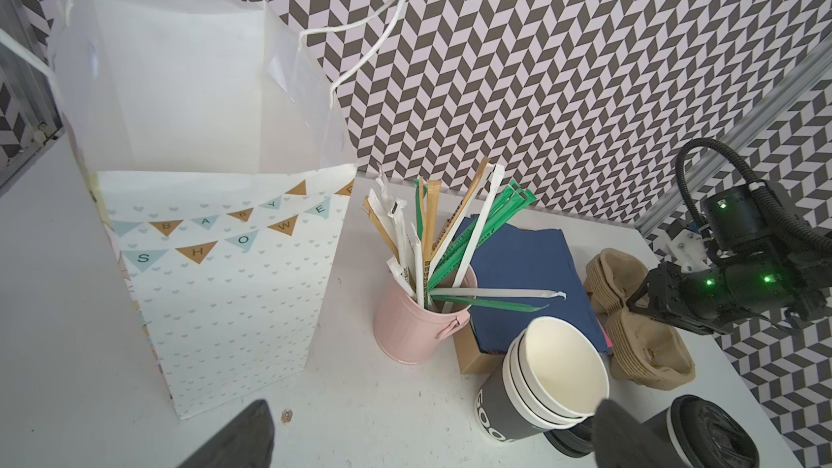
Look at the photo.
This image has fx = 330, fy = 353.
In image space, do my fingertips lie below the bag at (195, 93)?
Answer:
yes
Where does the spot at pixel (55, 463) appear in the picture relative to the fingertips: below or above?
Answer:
below
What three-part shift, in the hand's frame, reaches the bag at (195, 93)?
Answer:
left by 0.205 m, up by 0.051 m, forward by 0.258 m
